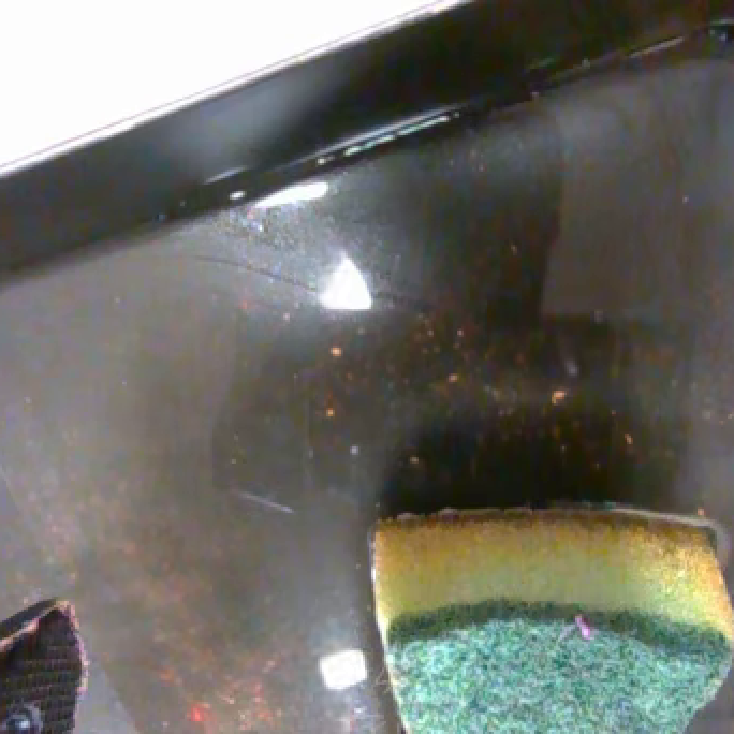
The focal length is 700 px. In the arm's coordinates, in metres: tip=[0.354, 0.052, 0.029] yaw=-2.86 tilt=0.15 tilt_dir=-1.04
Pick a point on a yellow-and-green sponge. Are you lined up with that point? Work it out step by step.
Yellow-and-green sponge: at (559, 632)
Going straight down, the gripper lands at: (416, 560)
Gap right in the image ~ 0.022 m
Gap up in the image ~ -0.004 m
Image right, in the arm's axes = (cos(yaw), sin(yaw)) = (cos(-2.86), sin(-2.86)) = (-0.961, -0.278)
Image up, in the arm's axes = (-sin(yaw), cos(yaw)) = (0.278, -0.961)
Move = gap right * image right + gap up * image up = 0.022 * (-0.961, -0.278) + (-0.004) * (0.278, -0.961) = (-0.022, -0.002) m
Goal = tip + move = (0.354, 0.052) + (-0.022, -0.002) = (0.332, 0.050) m
Length of the move = sqrt((-0.022)**2 + (-0.002)**2) = 0.022 m
Lined up (within 0.02 m)? 0.022 >= 0.02, so no
